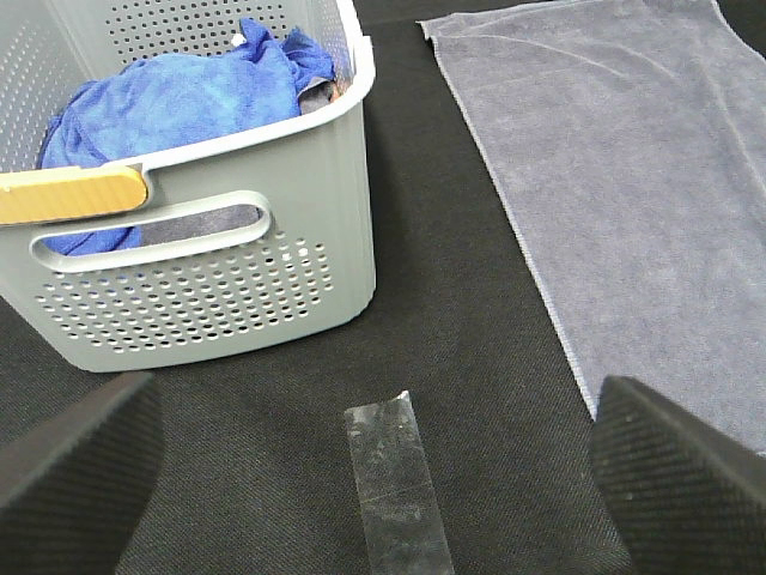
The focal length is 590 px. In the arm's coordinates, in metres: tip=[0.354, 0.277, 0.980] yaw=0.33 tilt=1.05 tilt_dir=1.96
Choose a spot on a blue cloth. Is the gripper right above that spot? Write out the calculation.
Blue cloth: pixel (181, 97)
Spot straight below the gripper: below the image
Error right in the image: about -0.156 m
Error up in the image: about 0.319 m
Image right, in the arm's axes = (cos(yaw), sin(yaw)) = (cos(0.33), sin(0.33)) = (0.946, 0.324)
Image up, in the arm's axes = (-sin(yaw), cos(yaw)) = (-0.324, 0.946)
Move = error right * image right + error up * image up = -0.156 * (0.946, 0.324) + 0.319 * (-0.324, 0.946) = (-0.251, 0.251) m
New position = tip + move = (0.354, 0.277) + (-0.251, 0.251) = (0.103, 0.528) m
Length of the move = sqrt((-0.251)^2 + 0.251^2) = 0.355 m
Lined up (within 0.02 m)? 0.355 >= 0.02, so no
